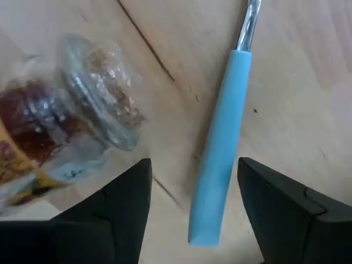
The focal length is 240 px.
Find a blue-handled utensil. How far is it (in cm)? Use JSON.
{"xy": [219, 147], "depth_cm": 10.1}
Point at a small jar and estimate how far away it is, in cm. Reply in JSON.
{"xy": [33, 147], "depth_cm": 6.7}
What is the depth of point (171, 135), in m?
0.109
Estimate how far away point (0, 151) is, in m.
0.065
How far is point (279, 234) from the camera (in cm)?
8.0
